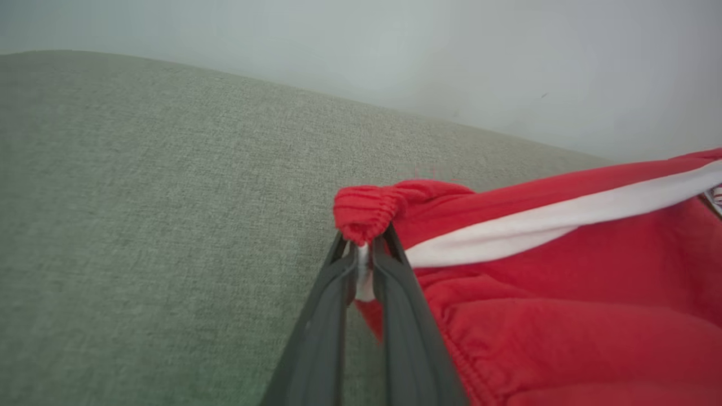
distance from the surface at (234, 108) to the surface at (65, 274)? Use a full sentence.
The surface at (65, 274) lies at a distance from the surface at (234, 108) of about 4.7 inches.
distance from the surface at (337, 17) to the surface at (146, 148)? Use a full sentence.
The surface at (146, 148) lies at a distance from the surface at (337, 17) of about 9.5 inches.
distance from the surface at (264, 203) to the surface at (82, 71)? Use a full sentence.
The surface at (82, 71) lies at a distance from the surface at (264, 203) of about 6.3 inches.
